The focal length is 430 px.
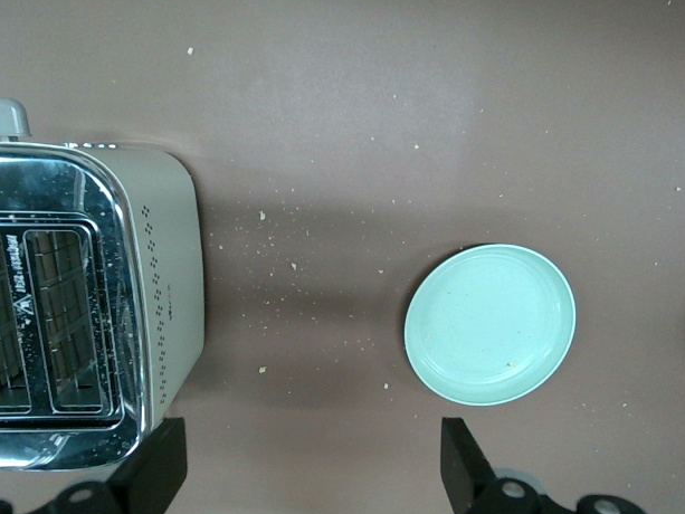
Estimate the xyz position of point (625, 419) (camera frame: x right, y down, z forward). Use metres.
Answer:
(0.371, 0.213, 0.560)

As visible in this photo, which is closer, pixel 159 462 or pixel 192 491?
pixel 159 462

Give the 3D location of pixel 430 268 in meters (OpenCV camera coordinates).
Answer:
(0.101, 0.014, 0.497)

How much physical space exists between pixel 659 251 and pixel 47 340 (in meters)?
0.623

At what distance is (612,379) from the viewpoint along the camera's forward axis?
545mm

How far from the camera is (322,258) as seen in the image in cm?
48.7

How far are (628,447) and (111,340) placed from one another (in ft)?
2.099

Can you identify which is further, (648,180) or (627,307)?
(627,307)

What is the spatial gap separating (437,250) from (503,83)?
189 mm

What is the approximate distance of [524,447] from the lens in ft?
1.849

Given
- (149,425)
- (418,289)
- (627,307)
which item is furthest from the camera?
(627,307)

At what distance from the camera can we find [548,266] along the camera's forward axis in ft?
1.591

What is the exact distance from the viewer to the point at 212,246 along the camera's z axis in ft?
1.570

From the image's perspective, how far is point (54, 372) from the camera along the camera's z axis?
32.1 cm

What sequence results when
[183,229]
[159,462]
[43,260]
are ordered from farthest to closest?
[183,229] → [43,260] → [159,462]

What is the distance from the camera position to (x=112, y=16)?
42.0 cm

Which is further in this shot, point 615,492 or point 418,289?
point 615,492

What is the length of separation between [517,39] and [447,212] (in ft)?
0.619

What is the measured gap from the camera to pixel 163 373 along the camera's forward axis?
352 mm

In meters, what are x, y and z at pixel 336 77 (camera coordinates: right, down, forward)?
(-0.006, -0.183, 0.443)

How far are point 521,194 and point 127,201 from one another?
39.4cm

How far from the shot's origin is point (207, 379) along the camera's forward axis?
1.696 ft

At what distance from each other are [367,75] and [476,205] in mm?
182
